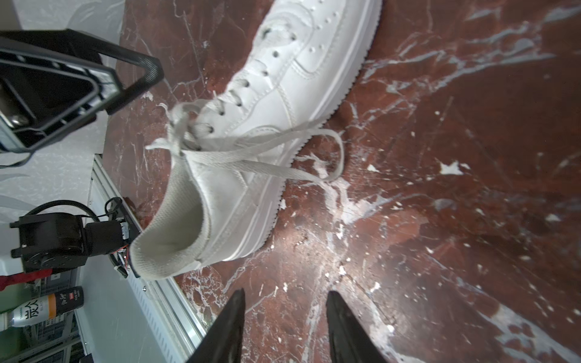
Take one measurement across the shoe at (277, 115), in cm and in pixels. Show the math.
Real span ≈ 26.5 cm
Opposite edges: (131, 262), (379, 15)
Span in the image = √((379 - 131)² + (262 - 15)²) = 350 px
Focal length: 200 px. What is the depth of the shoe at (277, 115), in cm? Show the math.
Distance from the camera = focal length · real span / span in the image = 200 · 26.5 / 350 = 15.1 cm
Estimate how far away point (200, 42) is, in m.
0.305
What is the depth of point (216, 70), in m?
0.283
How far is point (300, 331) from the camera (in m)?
0.206
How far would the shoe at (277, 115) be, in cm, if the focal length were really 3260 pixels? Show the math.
Distance from the camera = focal length · real span / span in the image = 3260 · 26.5 / 350 = 246.8 cm
